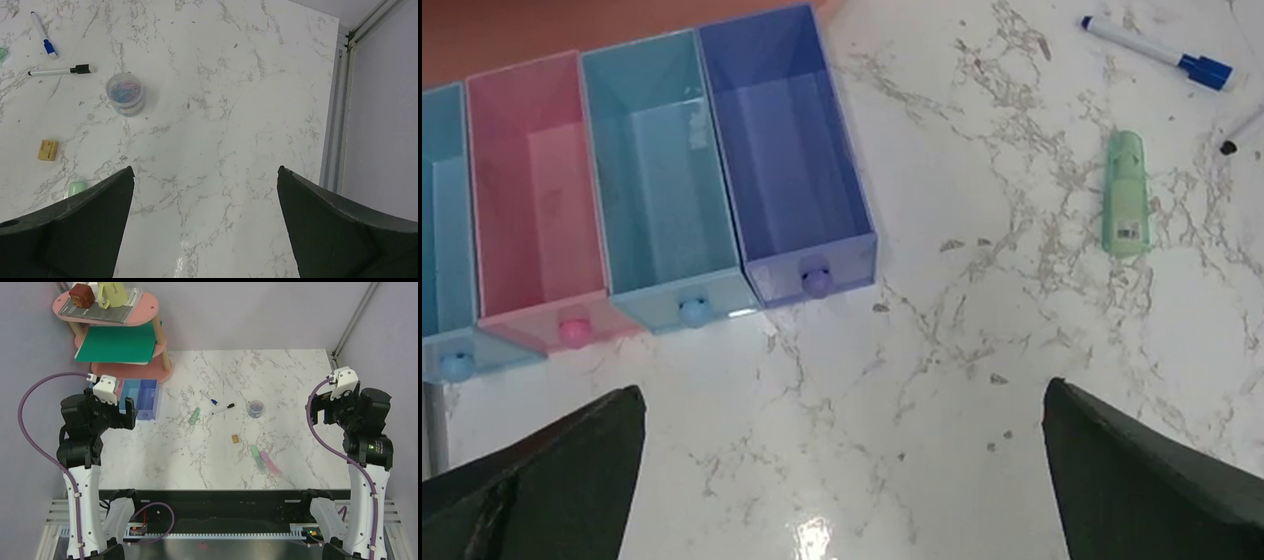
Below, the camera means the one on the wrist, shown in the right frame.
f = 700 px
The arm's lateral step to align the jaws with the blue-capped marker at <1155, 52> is 21.4 cm to the right.
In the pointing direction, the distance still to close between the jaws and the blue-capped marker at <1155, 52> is 36.0 cm.
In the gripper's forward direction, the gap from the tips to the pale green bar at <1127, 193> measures 25.8 cm.
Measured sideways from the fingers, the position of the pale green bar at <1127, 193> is 17.9 cm to the right.
